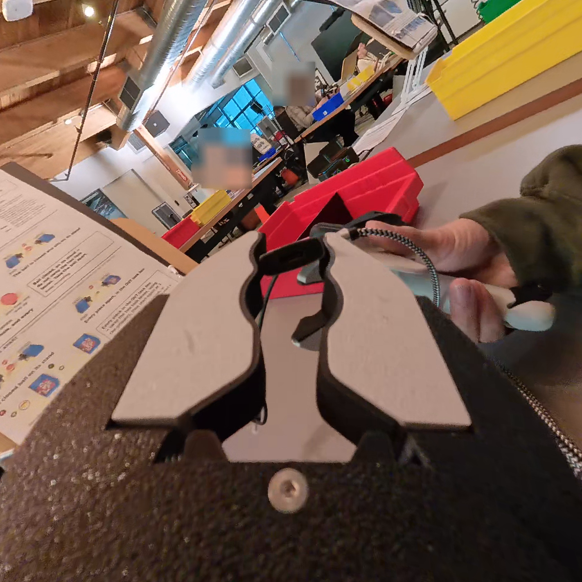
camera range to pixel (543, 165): 206 mm
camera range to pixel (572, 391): 206 mm
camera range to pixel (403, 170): 485 mm
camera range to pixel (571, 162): 195 mm
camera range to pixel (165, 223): 3603 mm
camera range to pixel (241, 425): 77 mm
